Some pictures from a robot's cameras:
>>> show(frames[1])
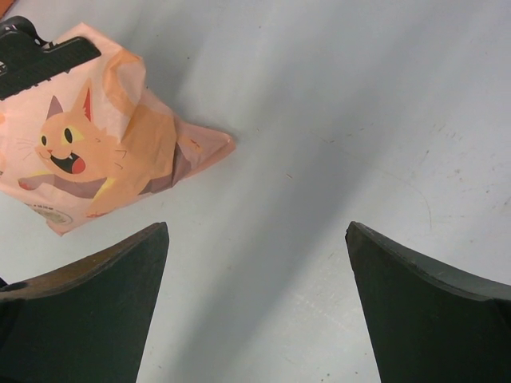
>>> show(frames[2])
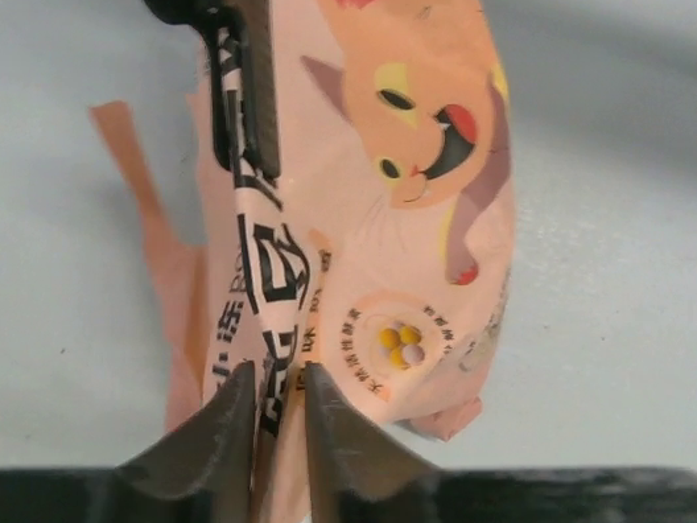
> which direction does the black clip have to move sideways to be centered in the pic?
right
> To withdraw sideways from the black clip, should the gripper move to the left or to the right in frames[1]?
right
